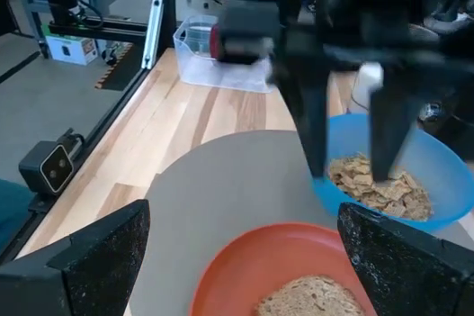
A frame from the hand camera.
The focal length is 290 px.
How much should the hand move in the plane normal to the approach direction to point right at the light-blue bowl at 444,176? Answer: right by 24.8 centimeters and down by 7.4 centimeters
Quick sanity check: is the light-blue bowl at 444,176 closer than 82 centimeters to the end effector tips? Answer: yes
